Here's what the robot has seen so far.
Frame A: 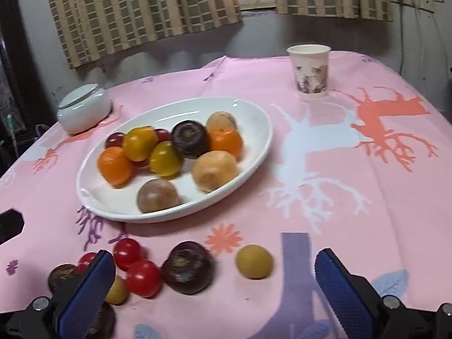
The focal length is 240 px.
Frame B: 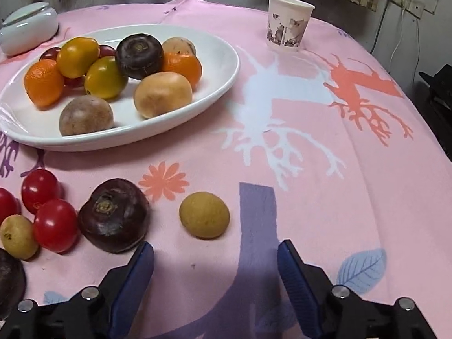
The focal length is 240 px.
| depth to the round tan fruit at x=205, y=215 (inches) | 4.9 |
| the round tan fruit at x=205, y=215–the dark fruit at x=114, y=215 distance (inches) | 1.9 |
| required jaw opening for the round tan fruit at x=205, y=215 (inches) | 1.1 |
